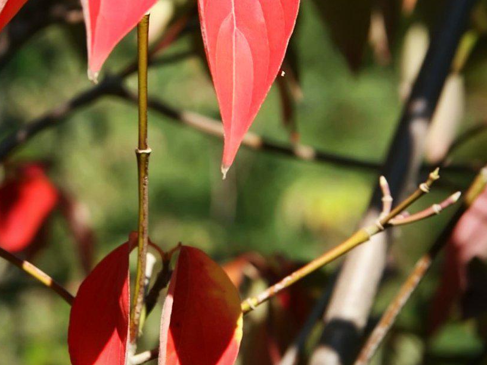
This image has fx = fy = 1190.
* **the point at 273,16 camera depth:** 357 millimetres
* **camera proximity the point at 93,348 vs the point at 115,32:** the point at 115,32
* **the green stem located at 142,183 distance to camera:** 376 millimetres
